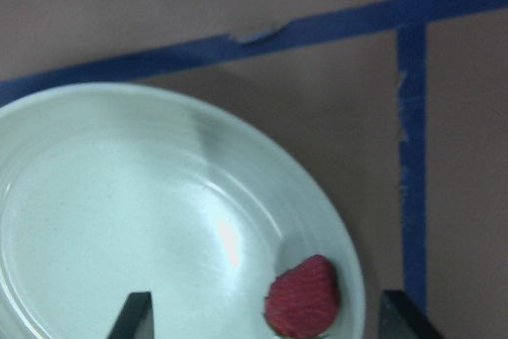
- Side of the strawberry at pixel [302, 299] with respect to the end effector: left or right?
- From what I can see, right.
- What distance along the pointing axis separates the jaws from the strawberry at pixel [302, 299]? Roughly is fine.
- 3 cm.
